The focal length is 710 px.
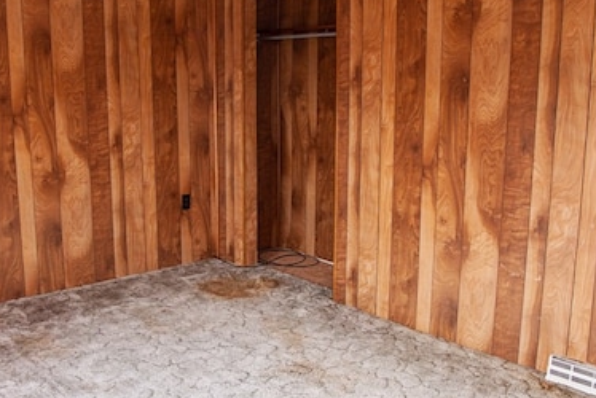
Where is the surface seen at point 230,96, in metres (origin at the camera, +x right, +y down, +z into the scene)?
(-0.50, -0.75, 5.20)

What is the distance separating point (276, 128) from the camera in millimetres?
5785

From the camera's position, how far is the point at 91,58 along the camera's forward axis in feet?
15.3

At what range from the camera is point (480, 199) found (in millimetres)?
3730

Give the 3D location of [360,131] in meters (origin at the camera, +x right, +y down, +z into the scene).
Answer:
(0.37, -0.40, 4.25)

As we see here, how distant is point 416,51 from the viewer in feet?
12.8

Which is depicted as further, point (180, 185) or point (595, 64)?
point (180, 185)

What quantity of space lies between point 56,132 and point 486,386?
302 centimetres

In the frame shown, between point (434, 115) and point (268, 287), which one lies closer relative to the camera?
point (434, 115)

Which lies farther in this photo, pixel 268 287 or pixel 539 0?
pixel 268 287

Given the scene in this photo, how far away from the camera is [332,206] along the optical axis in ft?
18.0

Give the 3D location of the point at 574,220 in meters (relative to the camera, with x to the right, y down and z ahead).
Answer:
(1.28, 0.10, 3.38)

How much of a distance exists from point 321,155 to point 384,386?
8.09ft

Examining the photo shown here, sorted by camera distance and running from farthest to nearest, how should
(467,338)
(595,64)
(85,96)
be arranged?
(85,96) → (467,338) → (595,64)

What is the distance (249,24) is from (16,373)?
286 centimetres

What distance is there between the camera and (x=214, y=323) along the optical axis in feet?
13.5

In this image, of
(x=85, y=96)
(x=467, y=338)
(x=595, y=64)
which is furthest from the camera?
(x=85, y=96)

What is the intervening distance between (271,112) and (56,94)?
1850 mm

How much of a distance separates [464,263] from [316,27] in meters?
2.33

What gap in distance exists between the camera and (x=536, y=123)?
3471 mm

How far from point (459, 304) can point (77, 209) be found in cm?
256

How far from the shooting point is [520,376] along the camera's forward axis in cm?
351

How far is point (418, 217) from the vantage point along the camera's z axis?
401 cm
